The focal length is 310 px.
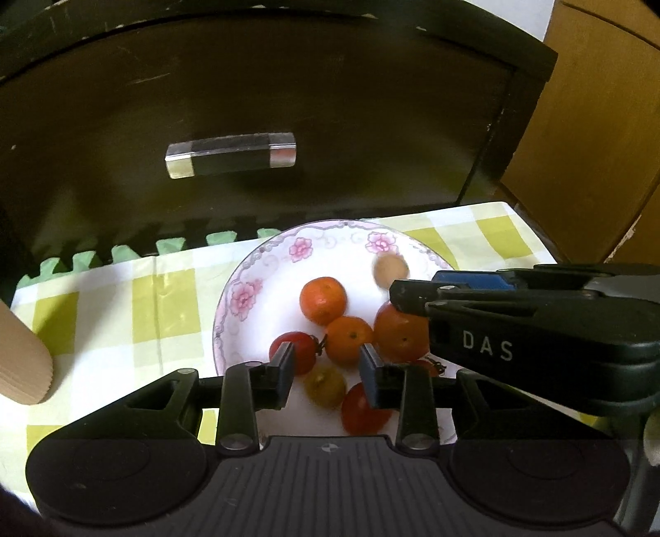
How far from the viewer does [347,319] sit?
19.1 cm

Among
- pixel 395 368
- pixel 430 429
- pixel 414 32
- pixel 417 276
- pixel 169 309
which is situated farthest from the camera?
pixel 417 276

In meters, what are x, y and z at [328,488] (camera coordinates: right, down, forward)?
(0.000, 0.039, 0.048)

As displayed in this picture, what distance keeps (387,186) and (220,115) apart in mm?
154

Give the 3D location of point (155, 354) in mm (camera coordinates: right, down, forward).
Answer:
(-121, 51, 186)

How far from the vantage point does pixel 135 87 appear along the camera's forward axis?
0.446 feet

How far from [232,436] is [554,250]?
31.92 inches

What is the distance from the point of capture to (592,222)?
1.652ft

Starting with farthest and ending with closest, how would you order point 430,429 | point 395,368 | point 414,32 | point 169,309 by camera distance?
point 169,309
point 414,32
point 395,368
point 430,429

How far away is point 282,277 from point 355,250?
0.201 feet

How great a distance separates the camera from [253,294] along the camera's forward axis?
20.3cm

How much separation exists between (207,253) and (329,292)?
0.111 m

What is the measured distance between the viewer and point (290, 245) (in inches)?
8.70

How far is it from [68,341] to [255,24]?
256mm

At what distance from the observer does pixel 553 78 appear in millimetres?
491

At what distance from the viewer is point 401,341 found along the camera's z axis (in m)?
0.179

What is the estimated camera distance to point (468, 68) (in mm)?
179

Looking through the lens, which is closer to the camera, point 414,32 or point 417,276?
point 414,32

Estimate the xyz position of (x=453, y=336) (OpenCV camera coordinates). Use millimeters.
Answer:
(44, 20, 104)

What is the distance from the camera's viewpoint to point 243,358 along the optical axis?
0.584 ft

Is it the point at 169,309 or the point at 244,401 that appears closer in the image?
the point at 244,401

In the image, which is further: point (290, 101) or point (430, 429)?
point (290, 101)

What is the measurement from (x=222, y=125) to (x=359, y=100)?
9.6cm
